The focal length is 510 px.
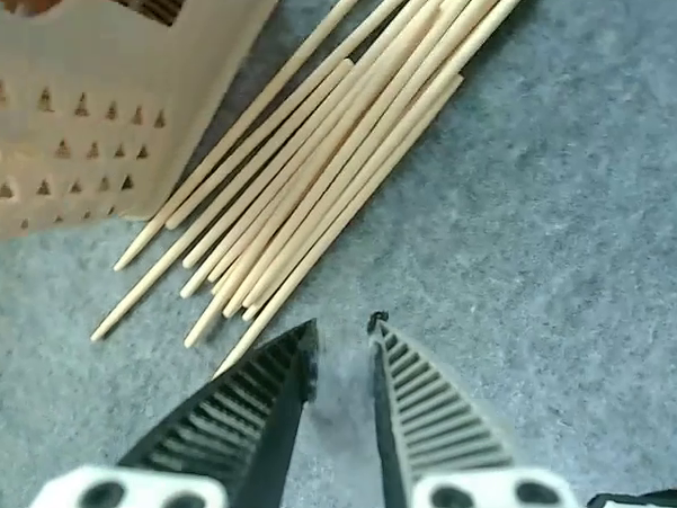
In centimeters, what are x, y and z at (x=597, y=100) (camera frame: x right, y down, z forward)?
(10.2, -6.0, 20.2)

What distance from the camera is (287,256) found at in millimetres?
239

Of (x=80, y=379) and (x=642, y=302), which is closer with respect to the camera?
(x=642, y=302)

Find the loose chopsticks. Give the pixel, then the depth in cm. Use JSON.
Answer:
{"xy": [336, 142], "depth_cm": 22.7}

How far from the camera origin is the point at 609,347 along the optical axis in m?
0.214

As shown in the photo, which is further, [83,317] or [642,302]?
[83,317]

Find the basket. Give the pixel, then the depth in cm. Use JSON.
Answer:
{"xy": [77, 131], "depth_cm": 17.3}

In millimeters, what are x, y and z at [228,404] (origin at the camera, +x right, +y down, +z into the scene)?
(-22, 30, 99)

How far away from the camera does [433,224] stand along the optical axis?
0.738 feet

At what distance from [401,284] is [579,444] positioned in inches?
4.05

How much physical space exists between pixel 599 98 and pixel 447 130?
0.193 feet

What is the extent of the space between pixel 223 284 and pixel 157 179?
59mm

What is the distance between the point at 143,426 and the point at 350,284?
0.472ft

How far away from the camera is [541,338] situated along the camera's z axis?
0.723 feet

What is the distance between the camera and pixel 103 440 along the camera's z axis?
0.939 feet

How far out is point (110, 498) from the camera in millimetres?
73

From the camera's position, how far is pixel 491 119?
213mm

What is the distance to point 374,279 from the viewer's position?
235mm

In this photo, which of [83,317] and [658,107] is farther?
[83,317]
